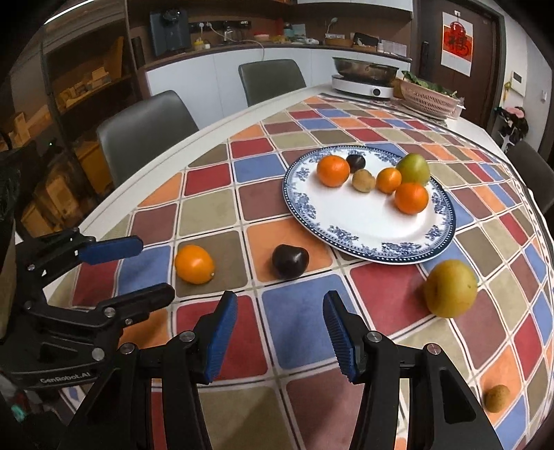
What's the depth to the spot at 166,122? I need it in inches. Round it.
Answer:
25
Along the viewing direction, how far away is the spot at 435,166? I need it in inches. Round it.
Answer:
12
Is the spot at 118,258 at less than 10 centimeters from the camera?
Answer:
no
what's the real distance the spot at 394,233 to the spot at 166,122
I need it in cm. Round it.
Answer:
82
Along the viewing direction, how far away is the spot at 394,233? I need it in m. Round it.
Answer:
0.20
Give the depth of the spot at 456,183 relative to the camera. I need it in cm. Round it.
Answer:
26
